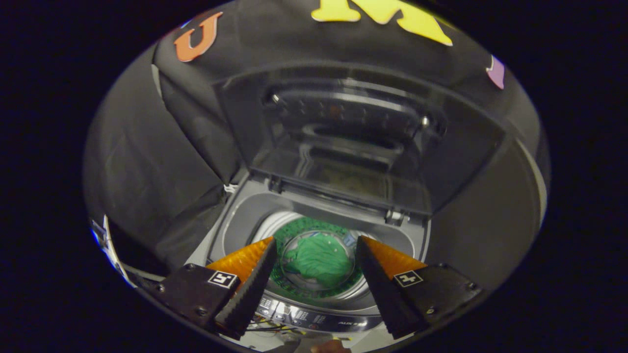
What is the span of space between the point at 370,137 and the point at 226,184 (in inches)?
40.15

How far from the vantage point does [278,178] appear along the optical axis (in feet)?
0.900

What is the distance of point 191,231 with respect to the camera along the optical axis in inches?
34.54

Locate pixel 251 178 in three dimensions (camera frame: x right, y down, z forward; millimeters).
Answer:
(-130, 0, 291)

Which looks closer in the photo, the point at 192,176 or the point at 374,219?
the point at 374,219

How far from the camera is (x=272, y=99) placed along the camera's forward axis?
148 mm

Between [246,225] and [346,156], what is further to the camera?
[246,225]

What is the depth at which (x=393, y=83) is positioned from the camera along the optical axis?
99 millimetres

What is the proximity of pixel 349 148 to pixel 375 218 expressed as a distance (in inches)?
5.66

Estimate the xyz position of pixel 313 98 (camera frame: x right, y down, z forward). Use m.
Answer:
(-0.005, -0.089, 0.136)

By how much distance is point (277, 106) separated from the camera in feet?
0.508

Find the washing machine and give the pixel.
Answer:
(314,220)

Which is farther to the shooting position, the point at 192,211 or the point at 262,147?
the point at 192,211

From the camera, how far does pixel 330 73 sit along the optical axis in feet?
0.359

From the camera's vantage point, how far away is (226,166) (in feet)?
2.735

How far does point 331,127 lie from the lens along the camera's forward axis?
164 mm

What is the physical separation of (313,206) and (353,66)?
0.234m

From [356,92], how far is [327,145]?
0.278 feet
